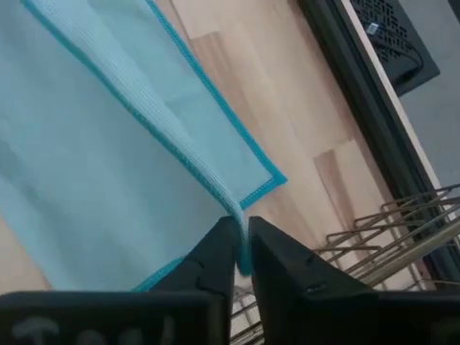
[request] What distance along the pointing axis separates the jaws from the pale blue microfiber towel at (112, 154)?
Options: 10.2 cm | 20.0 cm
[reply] 10.2 cm
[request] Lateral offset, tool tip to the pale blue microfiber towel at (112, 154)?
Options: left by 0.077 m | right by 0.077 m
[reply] left by 0.077 m
